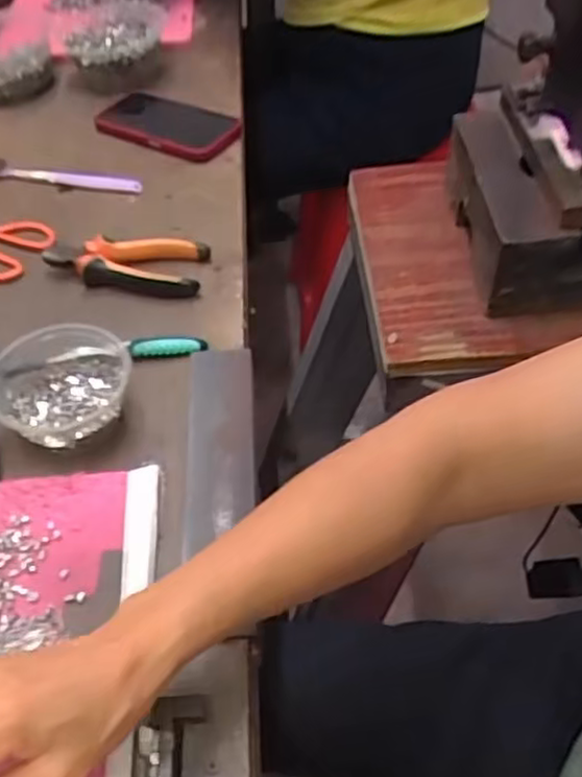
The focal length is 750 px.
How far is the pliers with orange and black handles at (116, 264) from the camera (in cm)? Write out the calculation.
Edge pixels: (47, 249), (206, 263)
True size ≈ 14.6 cm
Apparent size = √((206 − 47)² + (263 − 249)²) = 160 px
Distance = focal length × true size ÷ apparent size = 750 × 14.6 ÷ 160 = 68.4 cm
